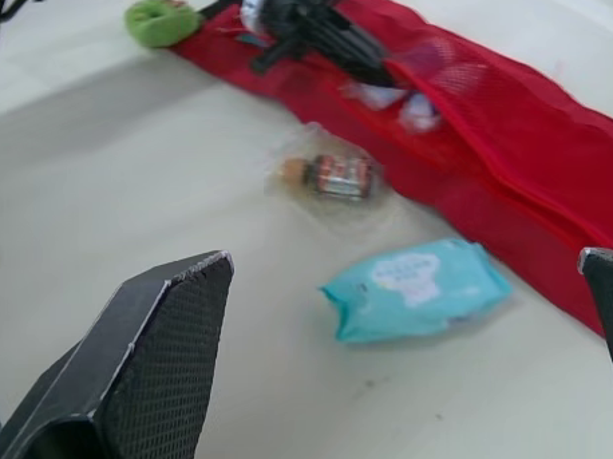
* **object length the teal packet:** 95 mm
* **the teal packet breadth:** 49 mm
